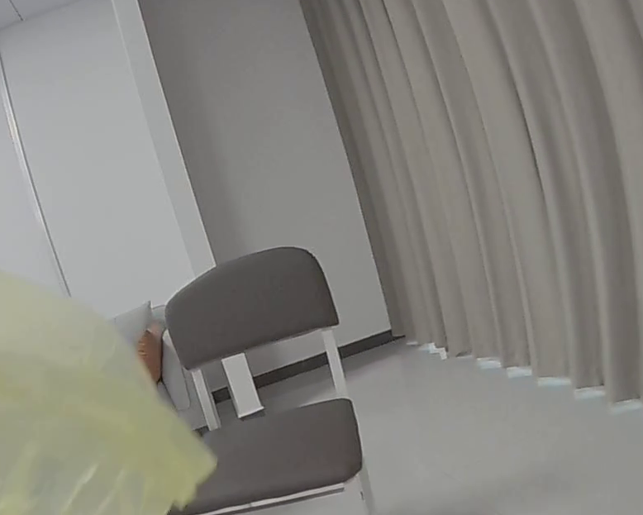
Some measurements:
### Which has the larger distance to the camera, the point at column 335, row 267 or the point at column 476, row 319?
the point at column 335, row 267

### What distance separates the point at column 274, row 358 from the camera?
286 cm

### From where the camera is, is the point at column 485, row 293 the more distant one compared to the point at column 107, row 80? Return a boolean.
false

### What's the spatial distance between the point at column 446, row 59 and the point at column 107, row 80?
212 cm

### Which has the larger depth value, the point at column 446, row 59 or the point at column 598, row 105?
the point at column 446, row 59

### Now find how far the point at column 485, row 293 is from the point at column 335, row 267.
120 cm

